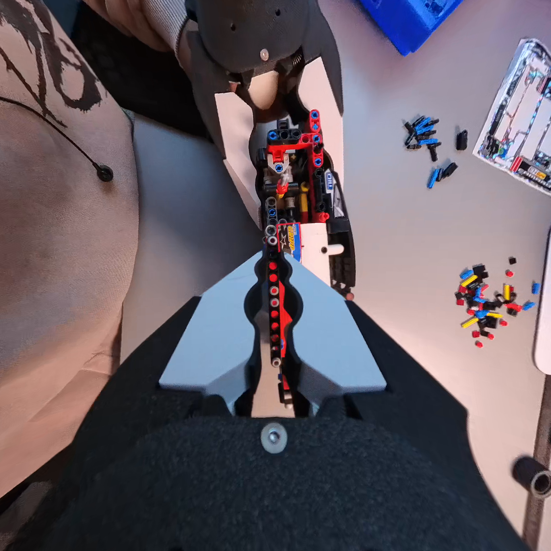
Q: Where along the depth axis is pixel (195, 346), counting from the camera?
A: 7.5 centimeters
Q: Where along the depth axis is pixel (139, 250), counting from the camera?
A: 26.2 centimeters
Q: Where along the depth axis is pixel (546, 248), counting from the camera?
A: 32.5 centimeters
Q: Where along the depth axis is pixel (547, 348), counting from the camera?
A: 33.0 centimeters
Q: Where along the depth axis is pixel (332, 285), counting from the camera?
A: 18.8 centimeters
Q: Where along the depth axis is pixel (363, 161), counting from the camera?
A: 28.7 centimeters
